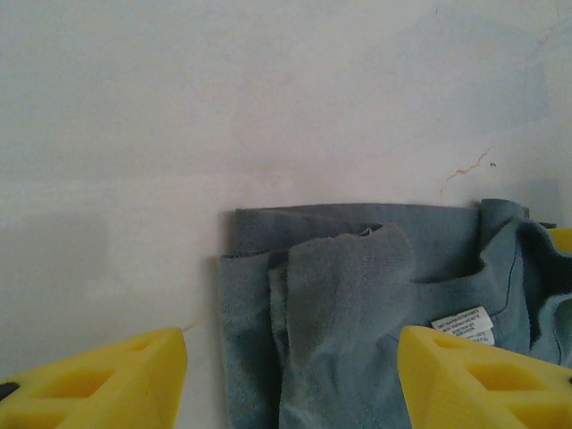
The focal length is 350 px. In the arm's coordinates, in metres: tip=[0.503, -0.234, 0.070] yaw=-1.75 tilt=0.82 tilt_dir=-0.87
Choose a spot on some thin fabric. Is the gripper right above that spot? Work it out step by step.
Thin fabric: at (323, 283)
Spot straight below the gripper: (229, 324)
Offset right in the image ≈ 0.026 m
Offset up in the image ≈ 0.015 m
Image right, in the arm's axes = (cos(yaw), sin(yaw)) = (cos(-1.75), sin(-1.75)) = (-0.178, -0.984)
Image up, in the arm's axes = (-sin(yaw), cos(yaw)) = (0.984, -0.178)
Move = offset right · image right + offset up · image up = 0.026 · (-0.178, -0.984) + 0.015 · (0.984, -0.178) = (0.010, -0.028) m
Goal = tip + move = (0.503, -0.234) + (0.010, -0.028) = (0.513, -0.262) m
Length of the move = √(0.010² + (-0.028)²) = 0.030 m
Lined up (within 0.02 m)? 0.030 ≥ 0.02, so no
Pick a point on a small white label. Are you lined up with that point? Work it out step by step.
Small white label: at (471, 322)
Spot straight below the gripper: (229, 324)
Offset right in the image ≈ 0.120 m
Offset up in the image ≈ -0.008 m
Image right, in the arm's axes = (cos(yaw), sin(yaw)) = (cos(-1.75), sin(-1.75)) = (-0.178, -0.984)
Image up, in the arm's axes = (-sin(yaw), cos(yaw)) = (0.984, -0.178)
Move = offset right · image right + offset up · image up = 0.120 · (-0.178, -0.984) + (-0.008) · (0.984, -0.178) = (-0.029, -0.117) m
Goal = tip + move = (0.503, -0.234) + (-0.029, -0.117) = (0.474, -0.351) m
Length of the move = √((-0.029)² + (-0.117)²) = 0.121 m
Lined up (within 0.02 m)? 0.121 ≥ 0.02, so no
